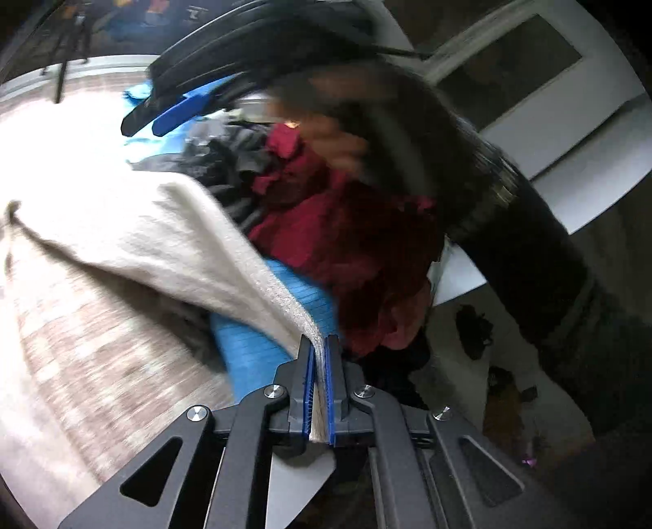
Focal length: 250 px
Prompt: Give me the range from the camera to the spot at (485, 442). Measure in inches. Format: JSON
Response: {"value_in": 1.8}

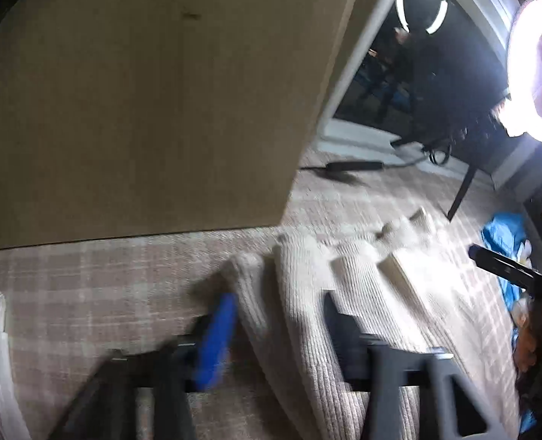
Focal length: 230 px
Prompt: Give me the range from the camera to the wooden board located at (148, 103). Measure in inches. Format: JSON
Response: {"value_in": 4.1}

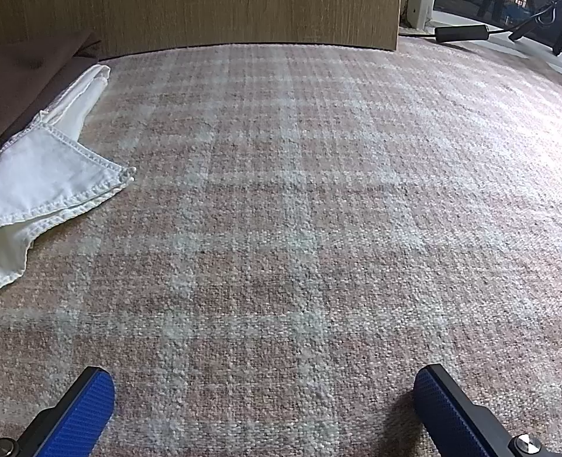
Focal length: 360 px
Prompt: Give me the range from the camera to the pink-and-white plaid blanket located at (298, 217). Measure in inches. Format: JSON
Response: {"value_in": 6.6}

